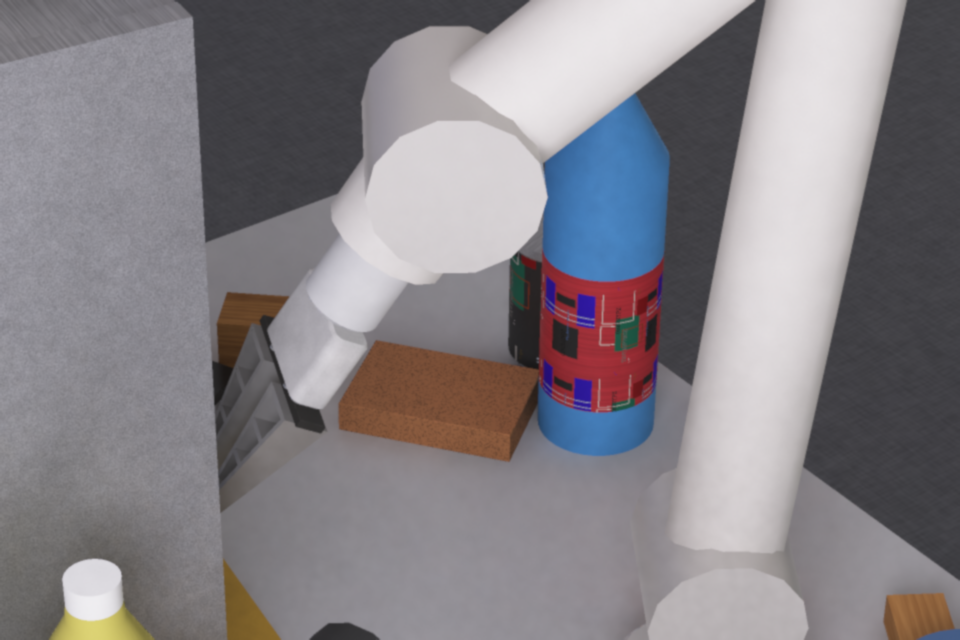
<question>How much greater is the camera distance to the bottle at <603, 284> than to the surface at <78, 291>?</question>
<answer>~52 centimetres</answer>
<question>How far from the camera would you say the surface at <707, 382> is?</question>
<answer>~158 centimetres</answer>
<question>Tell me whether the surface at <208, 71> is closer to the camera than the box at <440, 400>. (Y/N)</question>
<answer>N</answer>
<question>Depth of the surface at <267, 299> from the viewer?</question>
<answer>~207 centimetres</answer>
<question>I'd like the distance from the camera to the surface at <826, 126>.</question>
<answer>~146 centimetres</answer>
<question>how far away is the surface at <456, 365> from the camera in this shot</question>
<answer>~203 centimetres</answer>
